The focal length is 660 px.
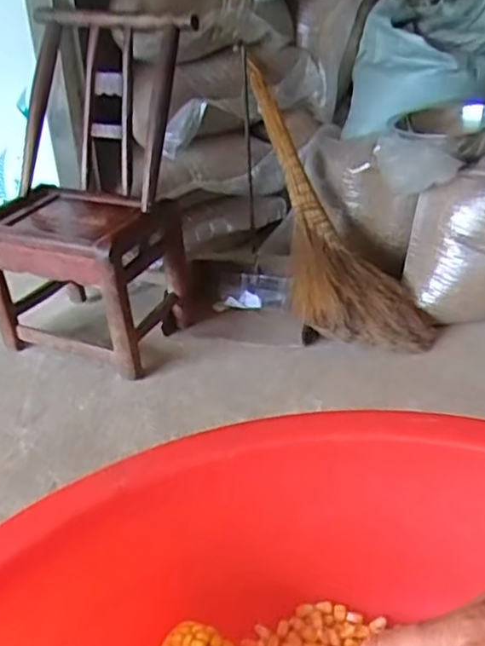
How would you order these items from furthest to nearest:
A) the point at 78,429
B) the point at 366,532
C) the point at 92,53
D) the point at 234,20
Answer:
the point at 234,20, the point at 92,53, the point at 78,429, the point at 366,532

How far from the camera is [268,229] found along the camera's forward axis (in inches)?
67.21

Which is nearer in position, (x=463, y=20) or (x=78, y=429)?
(x=78, y=429)

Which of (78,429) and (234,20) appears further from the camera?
(234,20)

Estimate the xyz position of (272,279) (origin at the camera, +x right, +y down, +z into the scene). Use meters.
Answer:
(0.070, -0.100, 1.557)

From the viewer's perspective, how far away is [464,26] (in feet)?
5.021

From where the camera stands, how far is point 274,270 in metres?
1.576

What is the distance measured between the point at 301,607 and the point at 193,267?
1172 millimetres

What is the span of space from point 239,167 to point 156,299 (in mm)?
412

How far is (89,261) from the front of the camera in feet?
4.006

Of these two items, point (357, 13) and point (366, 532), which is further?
point (357, 13)

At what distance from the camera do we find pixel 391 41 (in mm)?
1525

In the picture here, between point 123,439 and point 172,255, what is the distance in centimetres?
40.5

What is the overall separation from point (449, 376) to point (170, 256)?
626mm

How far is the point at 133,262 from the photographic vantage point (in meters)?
1.351

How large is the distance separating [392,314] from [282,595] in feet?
3.283

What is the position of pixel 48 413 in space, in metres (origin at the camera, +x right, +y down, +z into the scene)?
(-0.360, 0.169, 1.235)

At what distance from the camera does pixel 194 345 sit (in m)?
1.436

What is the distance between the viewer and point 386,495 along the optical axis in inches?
16.92

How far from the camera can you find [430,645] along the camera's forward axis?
0.247 m

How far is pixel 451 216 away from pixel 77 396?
0.840 m

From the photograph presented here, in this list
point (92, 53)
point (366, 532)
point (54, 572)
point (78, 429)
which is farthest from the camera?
point (92, 53)

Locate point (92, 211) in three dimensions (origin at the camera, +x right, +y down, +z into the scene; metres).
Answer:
(-0.301, -0.223, 1.352)
